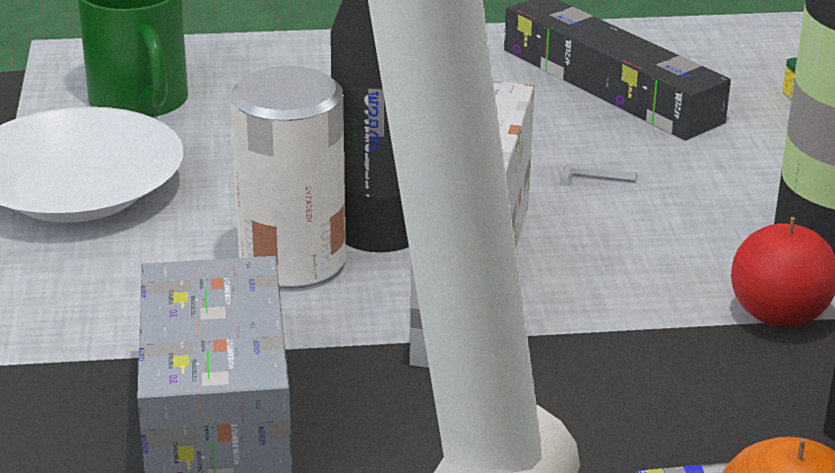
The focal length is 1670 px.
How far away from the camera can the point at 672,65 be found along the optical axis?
120.7 cm

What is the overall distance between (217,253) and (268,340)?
7.83 inches

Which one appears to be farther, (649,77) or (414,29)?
(649,77)

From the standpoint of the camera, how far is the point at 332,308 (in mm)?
1002

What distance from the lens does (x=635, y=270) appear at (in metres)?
1.042

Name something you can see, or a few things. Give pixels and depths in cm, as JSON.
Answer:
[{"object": "box", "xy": [213, 368], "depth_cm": 84.5}, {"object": "can", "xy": [290, 171], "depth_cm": 97.4}]

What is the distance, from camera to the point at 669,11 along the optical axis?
2.862m

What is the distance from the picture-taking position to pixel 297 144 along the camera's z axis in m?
0.965

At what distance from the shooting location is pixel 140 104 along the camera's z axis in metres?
1.202

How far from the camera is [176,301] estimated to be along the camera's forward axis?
35.28 inches

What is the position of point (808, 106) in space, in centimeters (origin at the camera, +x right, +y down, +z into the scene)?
(23.8, -7.9, 101.4)

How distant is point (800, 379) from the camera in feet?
3.105

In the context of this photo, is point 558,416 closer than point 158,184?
Yes

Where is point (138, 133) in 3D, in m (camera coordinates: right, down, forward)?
(-0.193, -0.071, 1.153)

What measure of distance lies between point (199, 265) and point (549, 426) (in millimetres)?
301

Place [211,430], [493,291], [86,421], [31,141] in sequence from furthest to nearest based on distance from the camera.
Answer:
[31,141], [86,421], [211,430], [493,291]

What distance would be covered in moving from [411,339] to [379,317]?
0.056 meters

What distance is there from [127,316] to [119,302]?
17 mm
